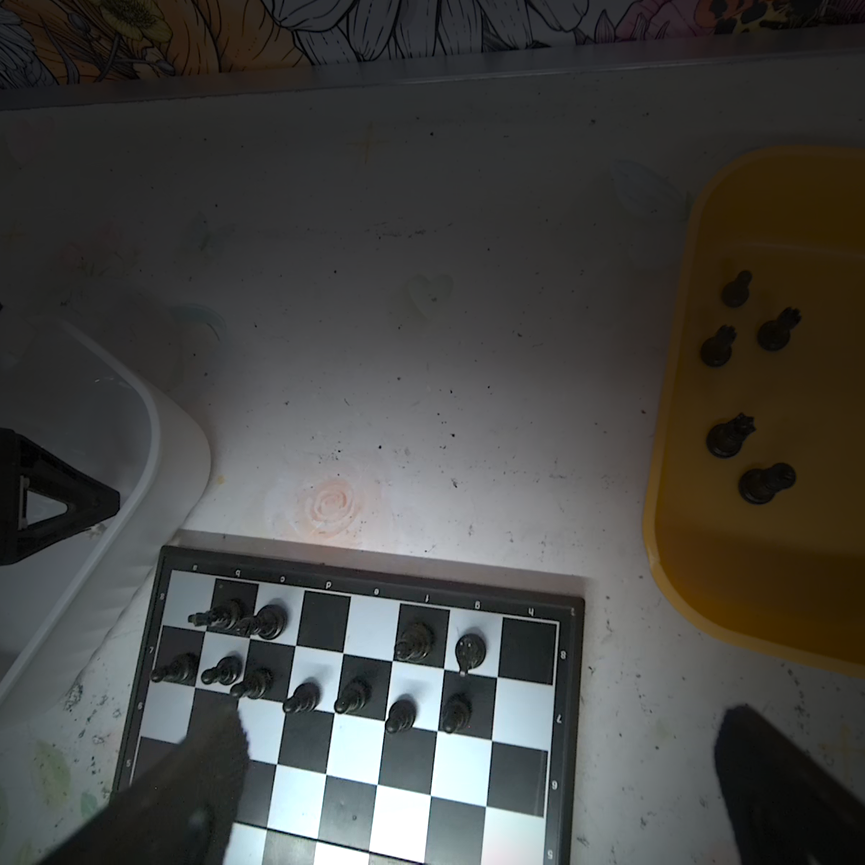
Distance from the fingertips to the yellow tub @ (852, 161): 322mm.
